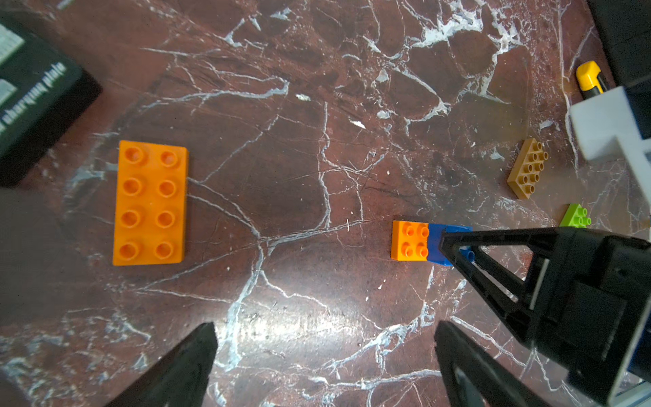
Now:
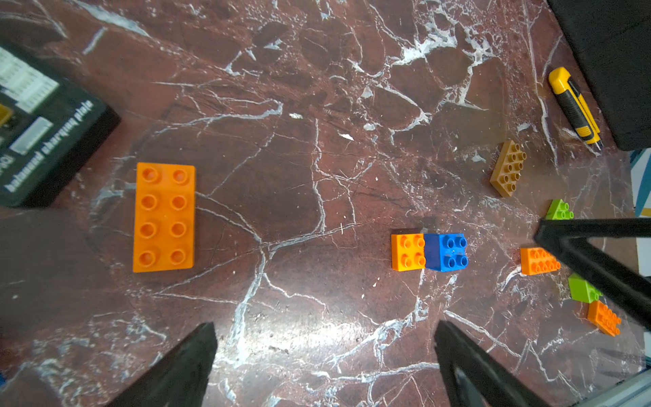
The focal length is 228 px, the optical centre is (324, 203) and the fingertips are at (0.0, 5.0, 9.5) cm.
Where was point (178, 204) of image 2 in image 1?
[166, 191]
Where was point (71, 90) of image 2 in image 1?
[38, 49]
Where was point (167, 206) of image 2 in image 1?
[153, 192]
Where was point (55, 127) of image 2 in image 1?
[19, 92]
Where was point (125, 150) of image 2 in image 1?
[107, 125]
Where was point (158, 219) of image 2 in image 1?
[143, 207]
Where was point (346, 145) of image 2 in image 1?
[357, 134]
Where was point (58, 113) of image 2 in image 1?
[23, 76]
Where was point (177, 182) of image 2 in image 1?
[165, 166]
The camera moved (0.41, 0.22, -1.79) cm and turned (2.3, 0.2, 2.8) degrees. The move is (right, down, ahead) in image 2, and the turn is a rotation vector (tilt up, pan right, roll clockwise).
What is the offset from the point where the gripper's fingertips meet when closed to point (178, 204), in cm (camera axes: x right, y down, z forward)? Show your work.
In image 1: (166, 191)
Lens distortion: small
Without the rotation = (166, 191) rotated by (-2.3, -0.2, -2.8) degrees = (165, 208)
Shift in x = 165 - 178 = -13 px
Pixels from centre = 165 - 324 = -159 px
Depth = (focal length * move right - pixels from centre * move ahead) / shift = (228 * 0.41 - (-159) * (-1.79)) / (-13) = (93.48 - 284.61) / (-13) = -191.13 / (-13) = 14.7 cm
Right of the camera = (x - centre x) * depth / focal length = (178 - 324) * 14.7 / 228 = -9.4 cm
Down from the camera = (y - centre y) * depth / focal length = (204 - 203) * 14.7 / 228 = 0.1 cm
From the fingertips = (right, down, depth) - fingertips = (-9.4, 0.1, 14.7) - (0.0, 5.0, 9.5) = (-9.4, -4.9, 5.2) cm
Between the fingers? no
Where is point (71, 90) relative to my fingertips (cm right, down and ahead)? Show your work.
In image 1: (38, 49)
Lens distortion: small
Without the rotation = (38, 49) rotated by (-2.3, -0.2, -2.8) degrees = (36, 75)
Shift in x = 36 - 71 = -35 px
Pixels from centre = 36 - 324 = -288 px
Depth = (focal length * move right - pixels from centre * move ahead) / shift = (228 * 0.41 - (-288) * (-1.79)) / (-35) = (93.48 - 515.52) / (-35) = -422.04 / (-35) = 12.1 cm
Right of the camera ~ -13.5 cm
Down from the camera ~ -5.6 cm
From the fingertips = (right, down, depth) - fingertips = (-13.5, -5.6, 12.1) - (0.0, 5.0, 9.5) = (-13.5, -10.6, 2.6) cm
Between the fingers? no
